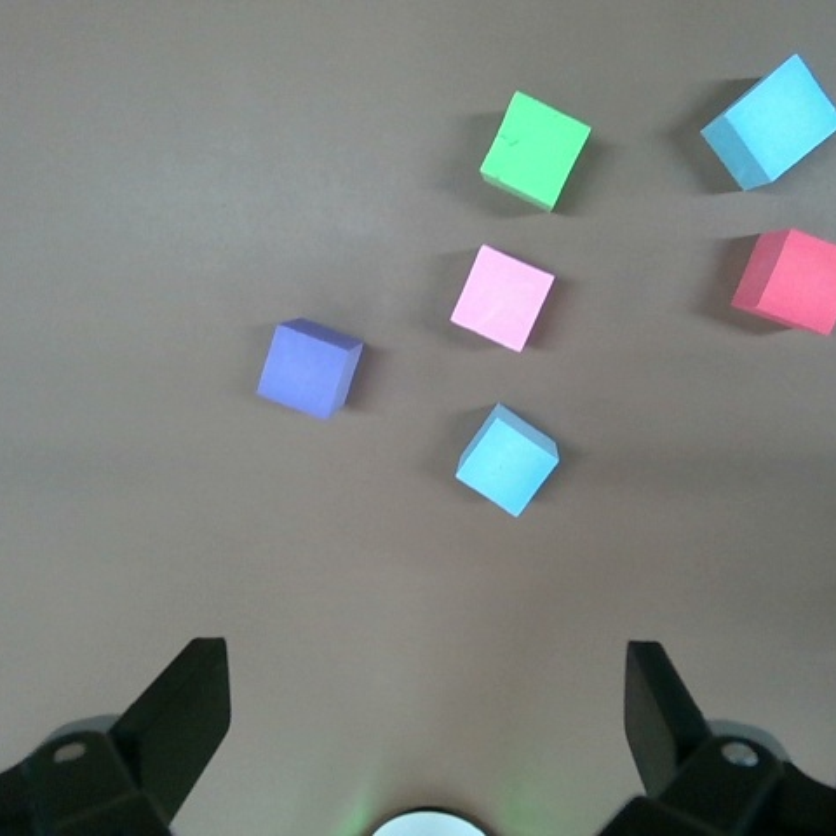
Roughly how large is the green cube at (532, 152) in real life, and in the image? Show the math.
True size ~ 6.5 cm
Endpoints: (513, 194), (554, 108)
Size in pixels = sqrt((554 - 513)**2 + (194 - 108)**2) = 95 px
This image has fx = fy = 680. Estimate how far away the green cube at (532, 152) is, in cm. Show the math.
Depth = focal length * true size / size in pixels = 680 * 6.5 / 95 = 46.5 cm
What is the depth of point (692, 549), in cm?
61.0
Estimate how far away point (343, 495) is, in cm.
61.5
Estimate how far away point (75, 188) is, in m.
0.564
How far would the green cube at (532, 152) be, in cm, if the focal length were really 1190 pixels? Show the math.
Depth = focal length * true size / size in pixels = 1190 * 6.5 / 95 = 81.4 cm
